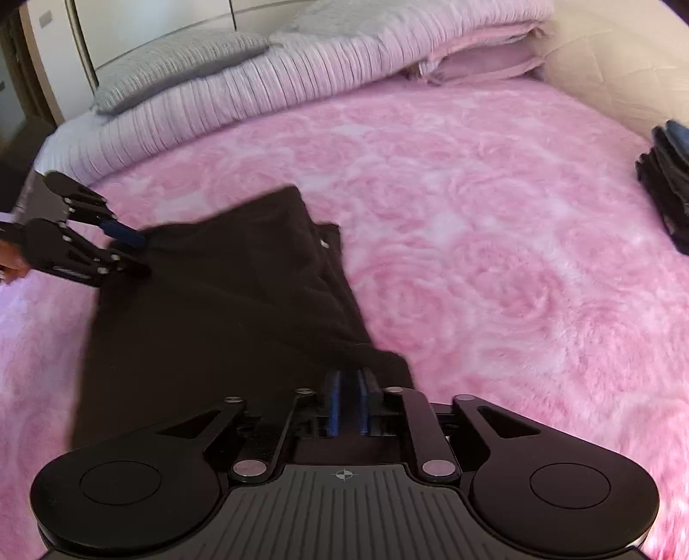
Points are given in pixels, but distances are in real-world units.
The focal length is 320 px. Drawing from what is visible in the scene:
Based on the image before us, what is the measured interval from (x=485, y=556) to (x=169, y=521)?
51 mm

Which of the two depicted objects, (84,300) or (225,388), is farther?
(84,300)

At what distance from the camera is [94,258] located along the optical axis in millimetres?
210

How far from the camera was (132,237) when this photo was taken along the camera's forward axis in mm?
294

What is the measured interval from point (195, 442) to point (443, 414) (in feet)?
0.218

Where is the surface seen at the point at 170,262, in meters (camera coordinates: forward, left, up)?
(0.288, 0.164, 0.038)

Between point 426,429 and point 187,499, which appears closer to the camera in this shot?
point 187,499

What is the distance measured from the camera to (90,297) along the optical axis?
0.288 meters

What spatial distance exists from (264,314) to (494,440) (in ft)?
0.568

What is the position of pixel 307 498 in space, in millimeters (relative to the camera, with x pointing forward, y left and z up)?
(49, 5, -35)

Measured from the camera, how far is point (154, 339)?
0.703 feet

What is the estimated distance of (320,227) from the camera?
0.974ft

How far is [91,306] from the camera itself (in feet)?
0.915

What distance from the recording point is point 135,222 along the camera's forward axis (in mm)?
361

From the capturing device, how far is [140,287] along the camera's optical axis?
0.275m

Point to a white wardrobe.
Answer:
(129, 30)

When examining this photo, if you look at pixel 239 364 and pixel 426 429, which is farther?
pixel 239 364
